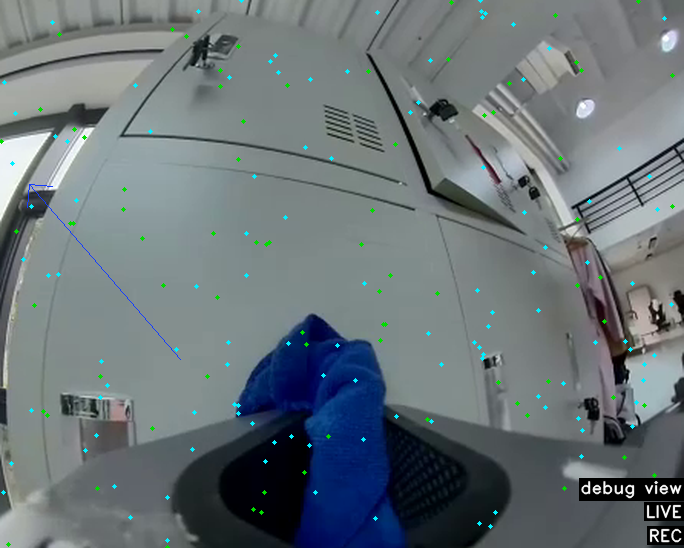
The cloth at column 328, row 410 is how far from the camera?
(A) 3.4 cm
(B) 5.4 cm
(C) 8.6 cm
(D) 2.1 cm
(C) 8.6 cm
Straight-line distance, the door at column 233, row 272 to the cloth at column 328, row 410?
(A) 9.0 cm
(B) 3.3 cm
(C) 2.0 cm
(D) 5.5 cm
(A) 9.0 cm
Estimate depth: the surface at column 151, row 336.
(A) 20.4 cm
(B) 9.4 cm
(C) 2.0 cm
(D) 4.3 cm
(B) 9.4 cm
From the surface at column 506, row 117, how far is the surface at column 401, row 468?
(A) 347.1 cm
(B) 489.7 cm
(B) 489.7 cm
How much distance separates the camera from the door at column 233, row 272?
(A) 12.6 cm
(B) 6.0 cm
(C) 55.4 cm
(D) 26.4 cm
(A) 12.6 cm
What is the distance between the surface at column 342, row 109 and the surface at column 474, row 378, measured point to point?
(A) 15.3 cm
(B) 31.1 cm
(B) 31.1 cm
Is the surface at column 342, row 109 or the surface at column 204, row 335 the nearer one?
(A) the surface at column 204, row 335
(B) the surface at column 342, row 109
(A) the surface at column 204, row 335
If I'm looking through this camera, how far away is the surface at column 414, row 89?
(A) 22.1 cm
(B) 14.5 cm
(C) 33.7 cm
(C) 33.7 cm
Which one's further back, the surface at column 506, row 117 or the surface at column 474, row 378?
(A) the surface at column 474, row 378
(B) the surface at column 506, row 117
(B) the surface at column 506, row 117
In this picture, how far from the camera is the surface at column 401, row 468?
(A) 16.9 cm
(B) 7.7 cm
(B) 7.7 cm
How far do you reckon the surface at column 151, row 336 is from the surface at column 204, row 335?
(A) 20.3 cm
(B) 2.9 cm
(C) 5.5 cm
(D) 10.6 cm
(B) 2.9 cm
